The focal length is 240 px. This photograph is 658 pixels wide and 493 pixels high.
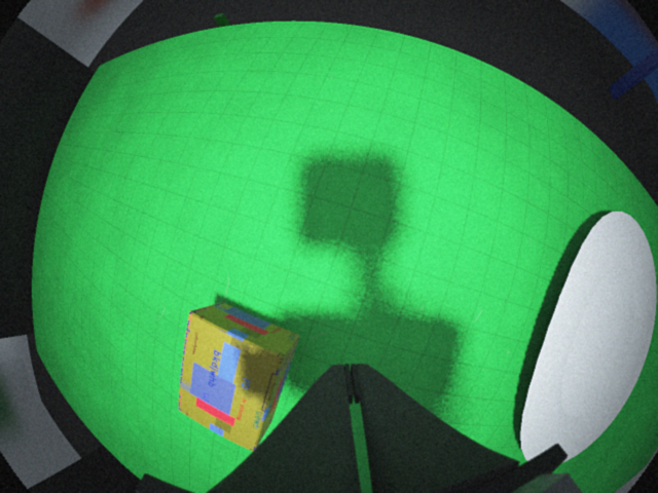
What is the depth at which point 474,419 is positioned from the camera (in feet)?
0.337

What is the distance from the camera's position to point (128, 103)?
0.151m

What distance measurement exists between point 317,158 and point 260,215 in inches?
1.69

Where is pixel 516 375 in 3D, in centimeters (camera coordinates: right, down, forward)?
(11.6, 8.0, 10.2)

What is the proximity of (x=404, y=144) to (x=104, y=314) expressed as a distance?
0.859ft

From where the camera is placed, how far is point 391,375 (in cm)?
11.2

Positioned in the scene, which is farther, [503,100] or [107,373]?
[107,373]

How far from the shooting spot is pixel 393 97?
0.398ft

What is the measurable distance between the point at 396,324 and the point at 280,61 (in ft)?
0.602

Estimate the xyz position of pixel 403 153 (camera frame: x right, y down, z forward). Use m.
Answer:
(0.040, -0.050, 0.119)

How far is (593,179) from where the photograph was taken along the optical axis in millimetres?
100

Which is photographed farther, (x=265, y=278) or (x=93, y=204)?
(x=93, y=204)

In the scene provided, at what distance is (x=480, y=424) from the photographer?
0.334ft

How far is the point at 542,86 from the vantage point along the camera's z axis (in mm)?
880

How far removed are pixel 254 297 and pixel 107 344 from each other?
0.168 metres

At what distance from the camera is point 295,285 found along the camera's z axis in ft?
0.395

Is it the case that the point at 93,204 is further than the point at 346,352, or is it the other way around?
the point at 93,204
